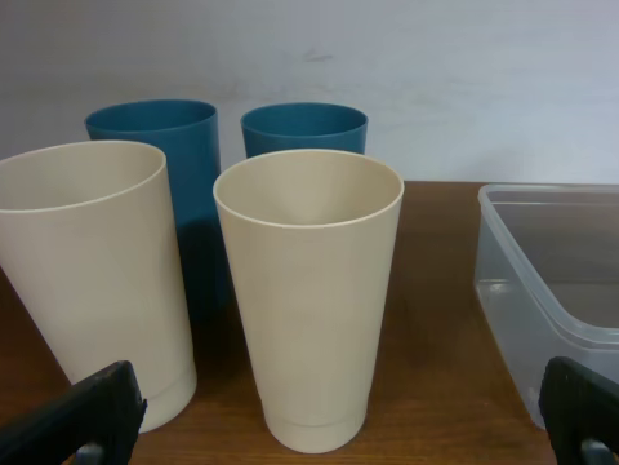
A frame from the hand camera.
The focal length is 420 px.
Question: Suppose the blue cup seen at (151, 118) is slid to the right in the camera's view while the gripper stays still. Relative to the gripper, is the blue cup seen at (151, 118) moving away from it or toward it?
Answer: Toward it

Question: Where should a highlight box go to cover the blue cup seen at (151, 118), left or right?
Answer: Left

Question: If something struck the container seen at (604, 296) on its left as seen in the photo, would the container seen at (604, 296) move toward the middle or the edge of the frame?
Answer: The edge

